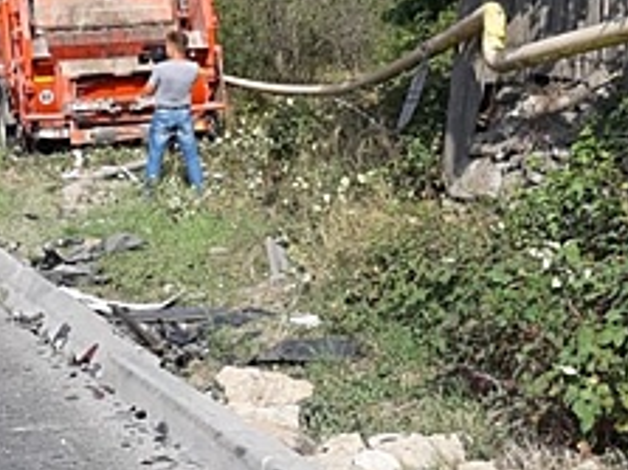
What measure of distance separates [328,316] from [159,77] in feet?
19.7

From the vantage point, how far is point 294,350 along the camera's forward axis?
822 cm

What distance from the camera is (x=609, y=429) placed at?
6.45m

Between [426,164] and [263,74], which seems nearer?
[426,164]

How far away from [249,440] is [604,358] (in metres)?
1.34

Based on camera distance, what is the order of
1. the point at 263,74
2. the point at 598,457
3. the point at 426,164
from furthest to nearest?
the point at 263,74
the point at 426,164
the point at 598,457

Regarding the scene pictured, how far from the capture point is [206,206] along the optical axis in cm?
1286

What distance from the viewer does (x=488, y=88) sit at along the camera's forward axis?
1021 cm

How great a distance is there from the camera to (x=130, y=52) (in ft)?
58.7

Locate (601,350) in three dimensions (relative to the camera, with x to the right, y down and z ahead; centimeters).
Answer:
(100, 40, 634)

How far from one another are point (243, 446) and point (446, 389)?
1.07 m

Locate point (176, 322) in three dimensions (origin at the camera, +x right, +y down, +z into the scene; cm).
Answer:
(-72, 46, 920)

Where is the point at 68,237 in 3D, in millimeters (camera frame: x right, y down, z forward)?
(-1725, 21, 12381)

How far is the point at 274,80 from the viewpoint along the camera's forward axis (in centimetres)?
1918

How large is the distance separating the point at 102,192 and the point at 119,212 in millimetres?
1797

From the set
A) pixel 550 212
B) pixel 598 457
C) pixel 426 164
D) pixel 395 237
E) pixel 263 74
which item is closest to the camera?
pixel 598 457

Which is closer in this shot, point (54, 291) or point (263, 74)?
point (54, 291)

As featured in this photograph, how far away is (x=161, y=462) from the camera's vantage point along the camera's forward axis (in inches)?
274

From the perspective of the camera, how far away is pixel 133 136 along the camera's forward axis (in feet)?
58.8

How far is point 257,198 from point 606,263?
5882mm

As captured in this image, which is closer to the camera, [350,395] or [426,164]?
[350,395]

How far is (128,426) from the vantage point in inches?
298

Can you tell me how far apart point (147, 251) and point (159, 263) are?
493 millimetres
